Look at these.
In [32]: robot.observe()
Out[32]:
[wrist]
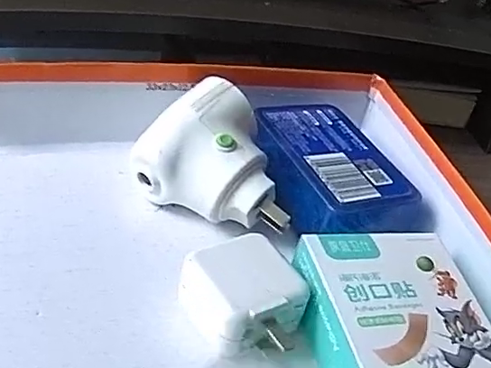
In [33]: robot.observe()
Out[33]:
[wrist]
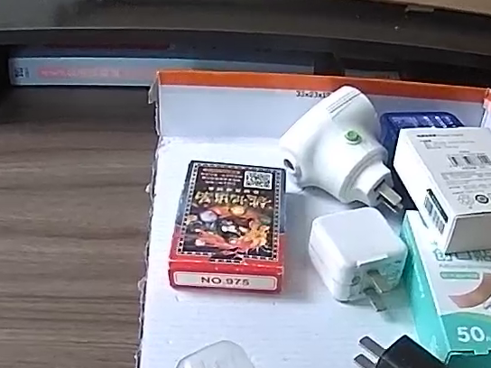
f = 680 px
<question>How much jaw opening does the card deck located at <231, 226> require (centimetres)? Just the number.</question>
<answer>5.7</answer>
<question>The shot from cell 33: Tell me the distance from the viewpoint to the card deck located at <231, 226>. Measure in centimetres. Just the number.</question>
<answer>35.1</answer>
